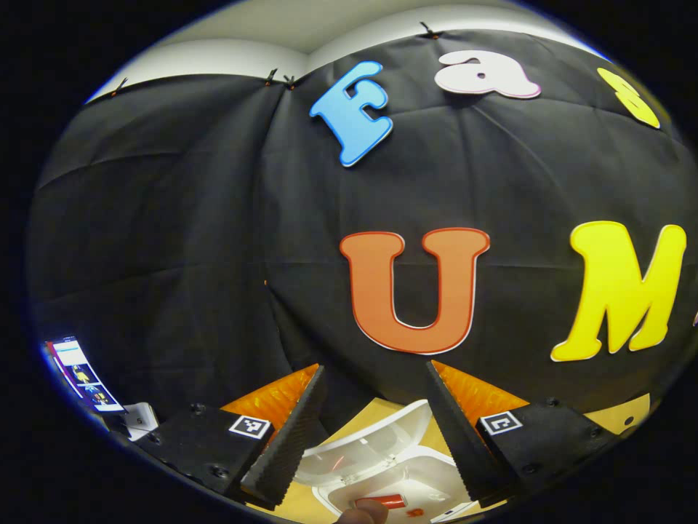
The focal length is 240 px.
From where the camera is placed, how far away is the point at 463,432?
5.7 centimetres

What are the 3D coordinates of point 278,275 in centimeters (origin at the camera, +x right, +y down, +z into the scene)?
(-20.2, 4.2, 64.5)

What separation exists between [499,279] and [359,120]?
1.662 feet

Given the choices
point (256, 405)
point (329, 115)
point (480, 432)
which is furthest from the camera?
point (329, 115)

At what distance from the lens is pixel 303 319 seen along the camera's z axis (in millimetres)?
618

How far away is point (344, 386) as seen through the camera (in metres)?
0.597

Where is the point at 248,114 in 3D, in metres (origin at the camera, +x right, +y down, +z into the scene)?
(-0.365, -0.565, 0.588)

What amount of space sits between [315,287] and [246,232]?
285mm

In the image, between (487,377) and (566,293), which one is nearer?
(566,293)

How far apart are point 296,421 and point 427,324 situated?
39.6cm

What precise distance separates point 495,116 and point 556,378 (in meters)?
0.595

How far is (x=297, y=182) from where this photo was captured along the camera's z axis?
59.1 centimetres

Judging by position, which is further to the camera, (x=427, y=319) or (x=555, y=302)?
(x=427, y=319)

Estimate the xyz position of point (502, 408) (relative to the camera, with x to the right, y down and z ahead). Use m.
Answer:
(0.064, 0.074, 0.066)

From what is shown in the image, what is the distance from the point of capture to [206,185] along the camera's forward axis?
1.813 feet

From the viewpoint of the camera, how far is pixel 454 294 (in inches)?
15.25

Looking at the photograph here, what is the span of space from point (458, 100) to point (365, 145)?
245 mm

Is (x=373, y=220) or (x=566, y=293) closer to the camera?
(x=566, y=293)

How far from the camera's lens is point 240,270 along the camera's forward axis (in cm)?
63.0

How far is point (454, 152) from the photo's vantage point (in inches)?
14.35

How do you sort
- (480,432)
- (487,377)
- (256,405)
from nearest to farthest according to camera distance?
(480,432)
(256,405)
(487,377)

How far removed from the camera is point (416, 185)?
418mm

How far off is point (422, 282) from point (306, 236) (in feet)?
1.035
